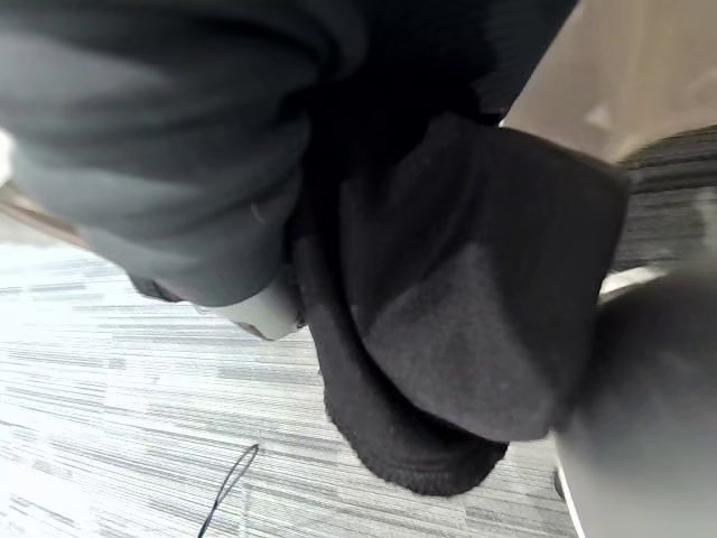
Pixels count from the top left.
<question>Quick one: the point at (229, 511) or the point at (476, 401), which is farther out from the camera?</question>
<answer>the point at (229, 511)</answer>
<question>Quick one: the point at (710, 303) or the point at (82, 27), which is farther out from the camera?</question>
<answer>the point at (710, 303)</answer>
<question>Quick one: the point at (549, 219) or the point at (174, 71), which is farther out from the camera?</question>
<answer>the point at (549, 219)</answer>
<question>Please report the distance between the lens and the point at (276, 437). Measure in m. A rough figure will do.</question>
<answer>approximately 0.81 metres</answer>
<question>The point at (710, 303) from the point at (476, 401), distance, in m? A rough figure will do.</question>
<answer>approximately 0.08 metres</answer>
<question>What distance separates the point at (174, 71) from the point at (82, 27), in m? A rough figure will do.</question>
<answer>approximately 0.01 metres</answer>
